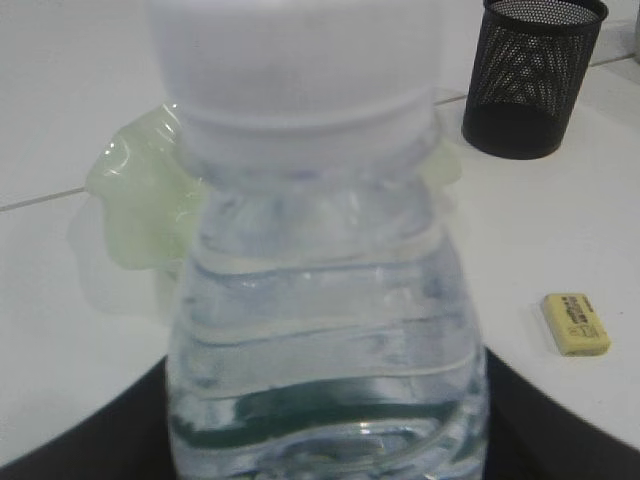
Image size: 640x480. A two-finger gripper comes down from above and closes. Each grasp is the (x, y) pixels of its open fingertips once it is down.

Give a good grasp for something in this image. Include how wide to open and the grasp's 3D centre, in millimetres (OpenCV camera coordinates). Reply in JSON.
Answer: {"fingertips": [[530, 329], [613, 328]], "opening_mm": 44, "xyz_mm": [132, 56, 261]}

